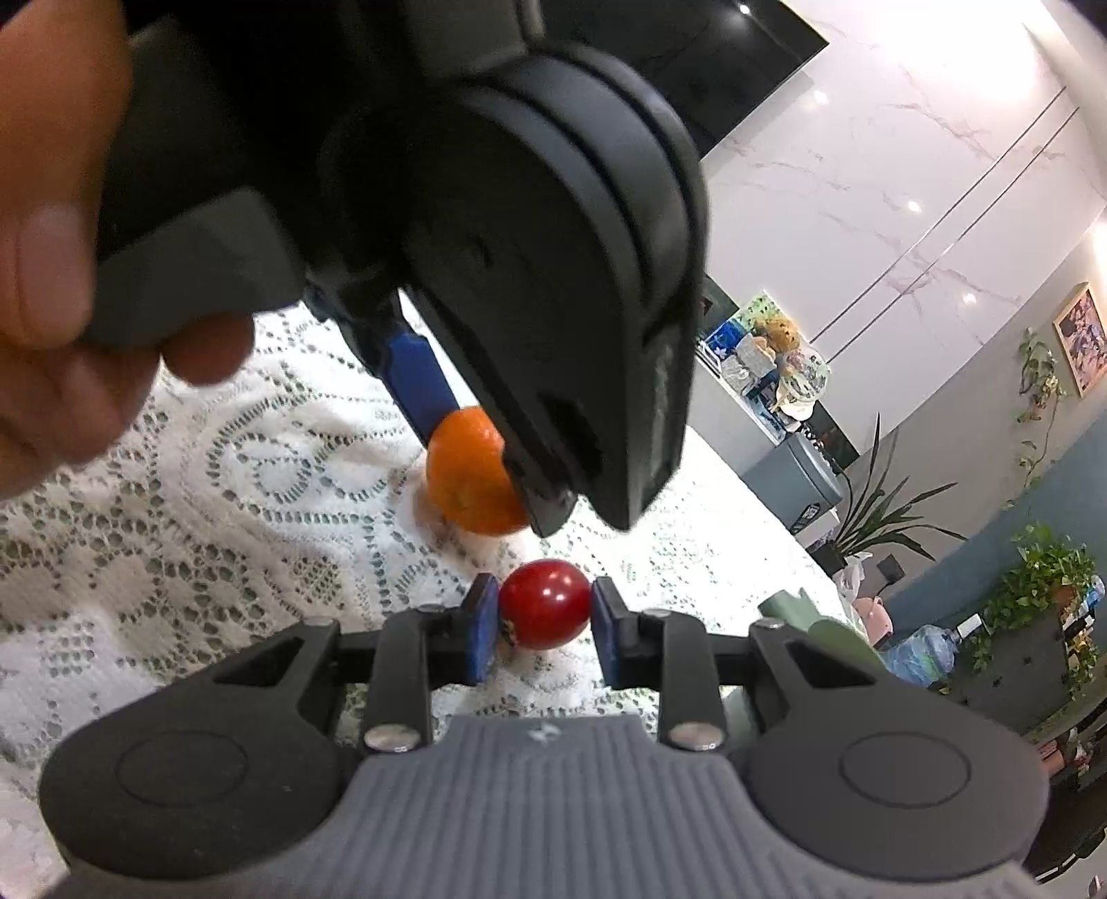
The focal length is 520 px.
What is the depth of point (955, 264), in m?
1.331
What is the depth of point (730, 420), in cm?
152.7
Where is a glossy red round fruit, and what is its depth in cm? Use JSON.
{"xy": [547, 594], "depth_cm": 15.7}
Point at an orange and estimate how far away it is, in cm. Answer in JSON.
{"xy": [470, 488], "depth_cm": 15.7}
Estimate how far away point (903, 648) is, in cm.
181.9
